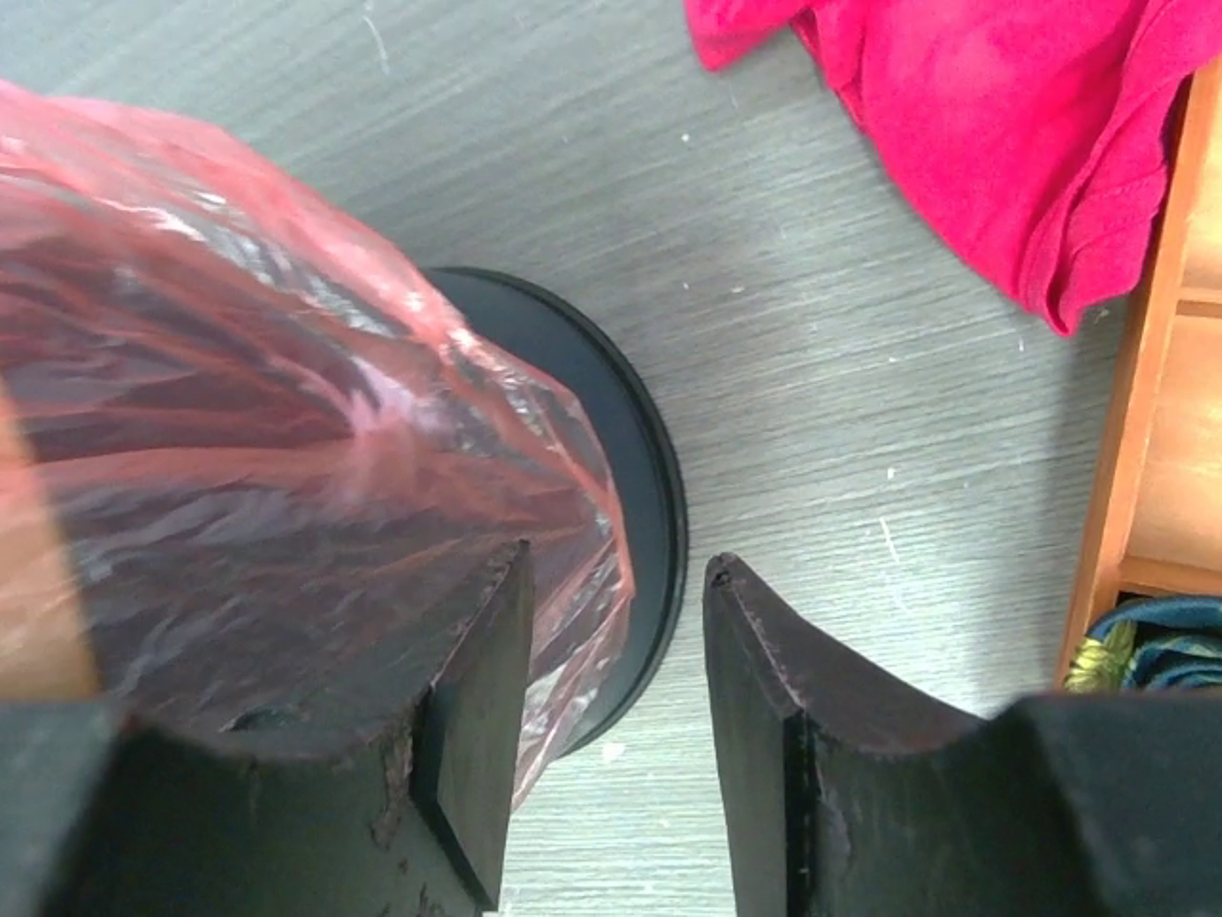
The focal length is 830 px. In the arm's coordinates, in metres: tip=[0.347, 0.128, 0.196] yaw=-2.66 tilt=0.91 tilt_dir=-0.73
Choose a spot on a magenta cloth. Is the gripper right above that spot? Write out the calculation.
Magenta cloth: pixel (1009, 94)
Spot straight below the gripper: (820, 494)
Offset right in the image ~ 0.065 m
Offset up in the image ~ 0.127 m
Image right, in the arm's axes = (cos(yaw), sin(yaw)) = (cos(-2.66), sin(-2.66)) = (-0.886, -0.463)
Image up, in the arm's axes = (-sin(yaw), cos(yaw)) = (0.463, -0.886)
Move = offset right * image right + offset up * image up = 0.065 * (-0.886, -0.463) + 0.127 * (0.463, -0.886) = (0.001, -0.143) m
New position = tip + move = (0.347, 0.128) + (0.001, -0.143) = (0.348, -0.015) m
Length of the move = sqrt(0.001**2 + (-0.143)**2) = 0.143 m
Lined up (within 0.02 m)? 0.143 >= 0.02, so no
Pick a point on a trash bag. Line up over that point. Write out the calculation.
Trash bag: pixel (193, 444)
Spot straight below the gripper: (820, 494)
Offset right in the image ~ -0.051 m
Offset up in the image ~ 0.023 m
Image right, in the arm's axes = (cos(yaw), sin(yaw)) = (cos(-2.66), sin(-2.66)) = (-0.886, -0.463)
Image up, in the arm's axes = (-sin(yaw), cos(yaw)) = (0.463, -0.886)
Move = offset right * image right + offset up * image up = -0.051 * (-0.886, -0.463) + 0.023 * (0.463, -0.886) = (0.056, 0.003) m
New position = tip + move = (0.347, 0.128) + (0.056, 0.003) = (0.403, 0.131) m
Length of the move = sqrt(0.056**2 + 0.003**2) = 0.056 m
Lined up already (within 0.02 m)? 0.056 >= 0.02, so no
